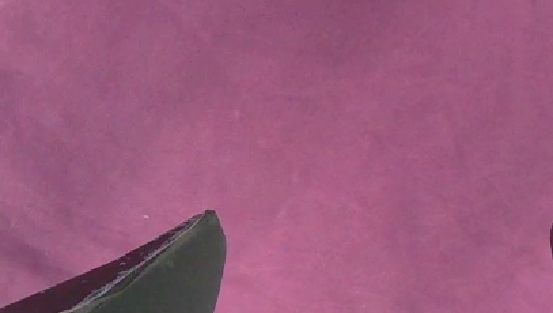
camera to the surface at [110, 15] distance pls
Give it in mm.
227 millimetres
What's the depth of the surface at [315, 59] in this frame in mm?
255 millimetres
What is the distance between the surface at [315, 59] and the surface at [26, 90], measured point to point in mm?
109 millimetres
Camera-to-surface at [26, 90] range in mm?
230 millimetres
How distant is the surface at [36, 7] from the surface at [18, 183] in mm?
66 millimetres
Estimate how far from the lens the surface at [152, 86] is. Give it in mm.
241 millimetres
